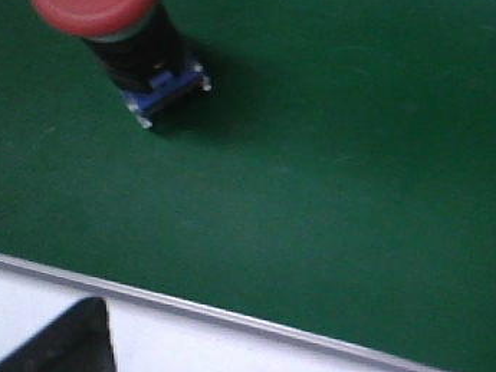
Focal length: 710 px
Next target the red button at x=114, y=9: what gripper-frame move gets the fingertips there? I need it in cm.

6.2 cm left, 3.9 cm up and 9.3 cm forward

